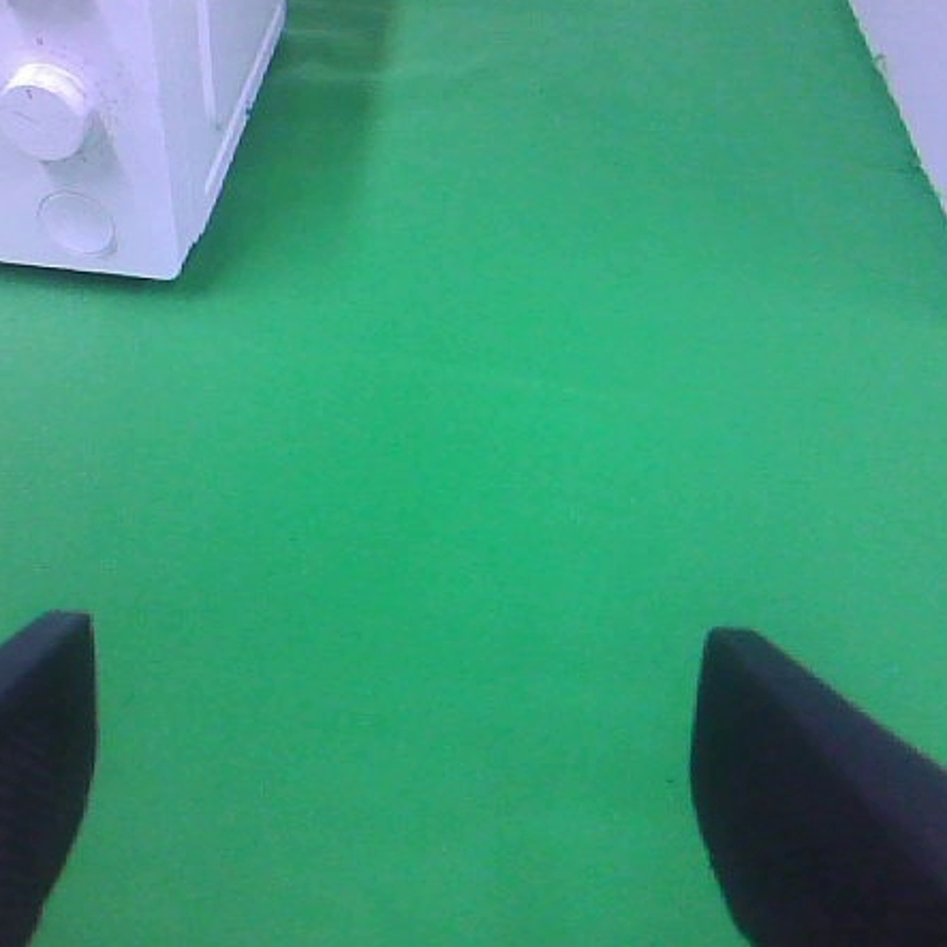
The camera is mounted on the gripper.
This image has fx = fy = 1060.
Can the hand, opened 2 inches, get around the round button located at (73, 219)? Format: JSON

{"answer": true}

